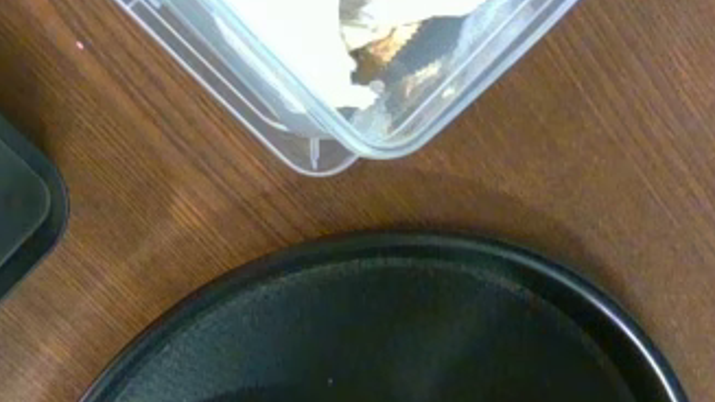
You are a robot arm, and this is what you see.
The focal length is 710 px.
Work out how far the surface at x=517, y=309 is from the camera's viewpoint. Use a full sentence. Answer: The surface at x=517, y=309 has a depth from the camera of 14.6 inches.
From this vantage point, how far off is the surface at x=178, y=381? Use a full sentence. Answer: Looking through the camera, the surface at x=178, y=381 is about 12.3 inches away.
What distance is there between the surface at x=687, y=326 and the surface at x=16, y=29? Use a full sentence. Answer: The distance from the surface at x=687, y=326 to the surface at x=16, y=29 is 14.6 inches.
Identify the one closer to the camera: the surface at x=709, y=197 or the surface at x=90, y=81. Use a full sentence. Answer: From the camera's viewpoint, the closer of the surface at x=709, y=197 and the surface at x=90, y=81 is the surface at x=90, y=81.
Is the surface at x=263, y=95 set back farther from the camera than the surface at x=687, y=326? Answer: no
